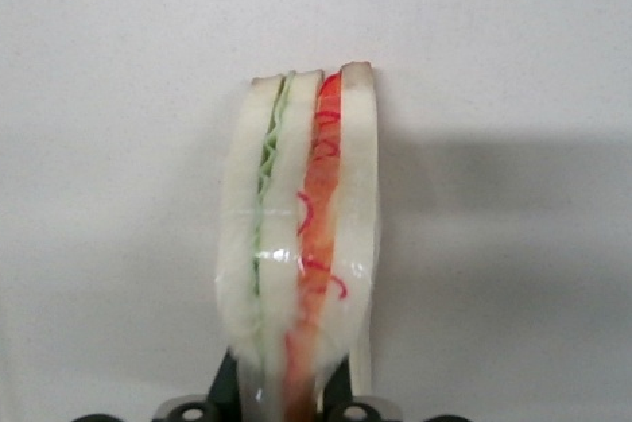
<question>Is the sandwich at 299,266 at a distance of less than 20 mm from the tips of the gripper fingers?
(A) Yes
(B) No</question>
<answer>(B)</answer>
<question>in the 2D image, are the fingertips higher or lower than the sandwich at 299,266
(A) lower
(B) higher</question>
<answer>(A)</answer>
